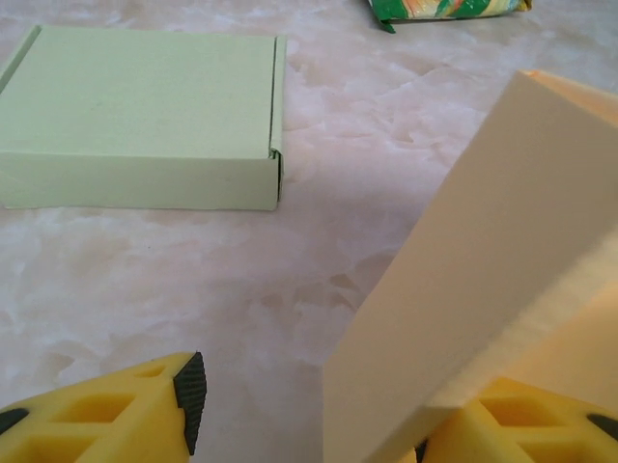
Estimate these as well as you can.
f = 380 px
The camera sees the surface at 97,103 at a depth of 19.3 centimeters.
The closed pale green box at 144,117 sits 18.9 centimeters from the camera.
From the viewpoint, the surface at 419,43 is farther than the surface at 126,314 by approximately 13.8 centimeters.
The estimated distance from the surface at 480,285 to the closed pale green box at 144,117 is 18.0 centimeters.
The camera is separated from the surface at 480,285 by 6.4 centimeters.
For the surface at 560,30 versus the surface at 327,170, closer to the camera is the surface at 327,170.
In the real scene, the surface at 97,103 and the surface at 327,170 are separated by 13.0 centimeters, point to point.
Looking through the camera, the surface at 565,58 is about 31.8 centimeters away.
